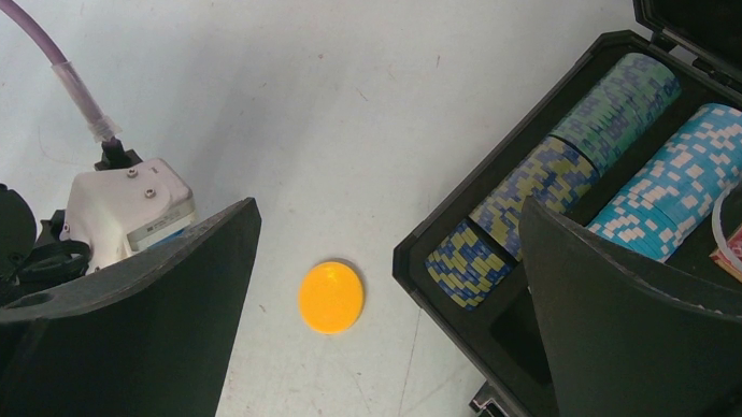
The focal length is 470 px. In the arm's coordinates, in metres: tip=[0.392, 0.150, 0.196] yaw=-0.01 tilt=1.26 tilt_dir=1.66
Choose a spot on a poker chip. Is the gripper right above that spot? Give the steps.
Poker chip: pixel (661, 204)
Going straight down, the gripper lands at: (451, 259)
Offset right in the picture ≈ 0.109 m
Offset up in the picture ≈ 0.022 m
Picture right, in the arm's axes = (cos(yaw), sin(yaw)) = (cos(-0.01), sin(-0.01)) = (1.000, -0.010)
Picture up, in the arm's axes = (-sin(yaw), cos(yaw)) = (0.010, 1.000)
Move = offset right × picture right + offset up × picture up = 0.109 × (1.000, -0.010) + 0.022 × (0.010, 1.000) = (0.109, 0.021) m
New position = tip + move = (0.392, 0.150) + (0.109, 0.021) = (0.501, 0.171) m
Distance to move = √(0.109² + 0.021²) = 0.111 m
Lined up (within 0.02 m)? 0.111 ≥ 0.02, so no
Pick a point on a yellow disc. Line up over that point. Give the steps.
Yellow disc: pixel (332, 285)
Going straight down, the gripper lands at: (451, 259)
Offset right in the picture ≈ -0.098 m
Offset up in the picture ≈ -0.007 m
Picture right, in the arm's axes = (cos(yaw), sin(yaw)) = (cos(-0.01), sin(-0.01)) = (1.000, -0.010)
Picture up, in the arm's axes = (-sin(yaw), cos(yaw)) = (0.010, 1.000)
Move = offset right × picture right + offset up × picture up = -0.098 × (1.000, -0.010) + (-0.007) × (0.010, 1.000) = (-0.098, -0.006) m
New position = tip + move = (0.392, 0.150) + (-0.098, -0.006) = (0.294, 0.144) m
Distance to move = √((-0.098)² + (-0.006)²) = 0.098 m
Lined up before the move (within 0.02 m)? 0.098 ≥ 0.02, so no
